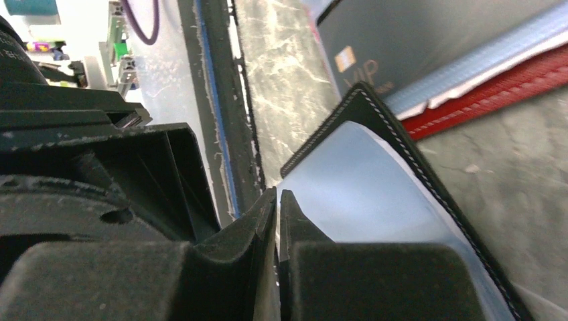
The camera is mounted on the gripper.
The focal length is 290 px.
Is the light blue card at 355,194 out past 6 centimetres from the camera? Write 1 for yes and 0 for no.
1

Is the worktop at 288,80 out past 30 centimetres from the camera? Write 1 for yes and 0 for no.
0

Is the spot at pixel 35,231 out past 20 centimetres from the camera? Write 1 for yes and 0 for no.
0

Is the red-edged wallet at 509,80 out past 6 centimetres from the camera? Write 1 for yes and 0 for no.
1

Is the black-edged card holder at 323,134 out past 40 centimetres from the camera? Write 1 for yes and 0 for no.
0

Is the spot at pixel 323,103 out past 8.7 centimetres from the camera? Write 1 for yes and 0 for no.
1

